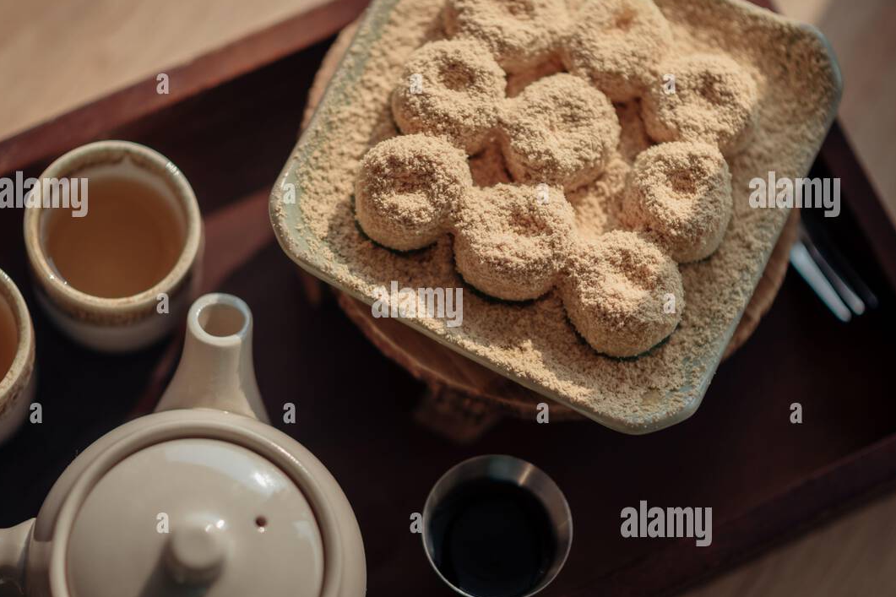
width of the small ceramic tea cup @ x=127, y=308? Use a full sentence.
The small ceramic tea cup @ x=127, y=308 has a width of 2.5 inches.

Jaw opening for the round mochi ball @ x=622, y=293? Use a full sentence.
Measured across, the round mochi ball @ x=622, y=293 comes to 1.7 inches.

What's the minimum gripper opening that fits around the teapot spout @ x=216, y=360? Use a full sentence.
Width-wise, the teapot spout @ x=216, y=360 comes in at 1.0 inches.

